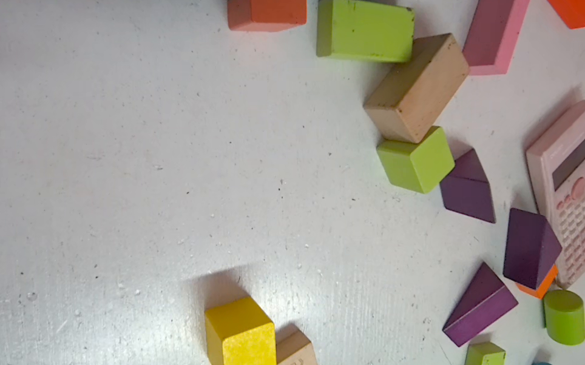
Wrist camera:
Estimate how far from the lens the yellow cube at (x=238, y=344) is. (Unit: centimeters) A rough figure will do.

Somewhere near 21 cm.

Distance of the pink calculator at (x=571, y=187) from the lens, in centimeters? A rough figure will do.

36 cm or so.

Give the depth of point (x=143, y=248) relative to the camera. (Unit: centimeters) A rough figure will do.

It's roughly 20 cm from the lens.

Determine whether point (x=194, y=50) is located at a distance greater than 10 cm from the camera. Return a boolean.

True

